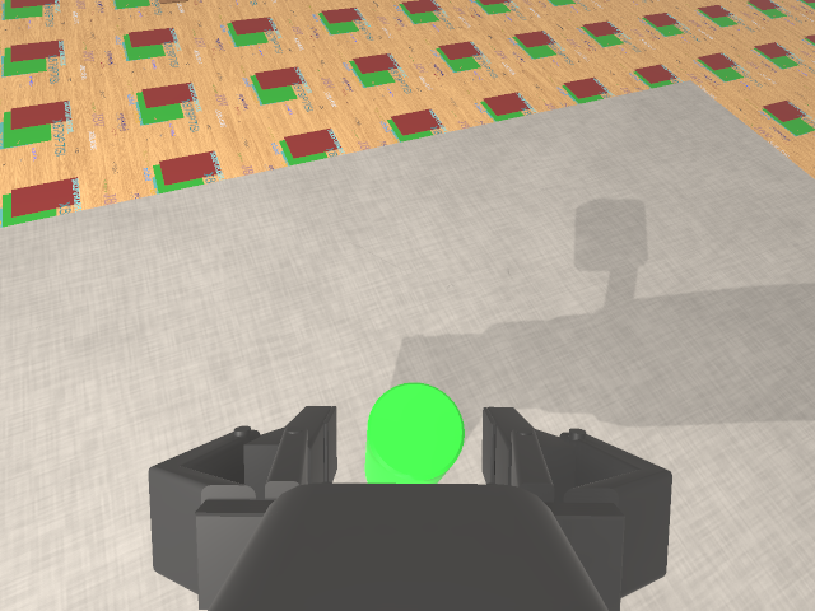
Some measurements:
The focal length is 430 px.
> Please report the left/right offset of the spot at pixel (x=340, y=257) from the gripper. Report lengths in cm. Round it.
5 left
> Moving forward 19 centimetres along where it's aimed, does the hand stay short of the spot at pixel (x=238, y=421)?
no
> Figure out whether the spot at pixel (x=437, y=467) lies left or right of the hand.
right
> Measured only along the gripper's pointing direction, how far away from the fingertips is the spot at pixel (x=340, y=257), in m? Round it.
0.15
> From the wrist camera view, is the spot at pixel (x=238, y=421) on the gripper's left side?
yes
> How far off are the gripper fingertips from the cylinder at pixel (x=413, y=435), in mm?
13
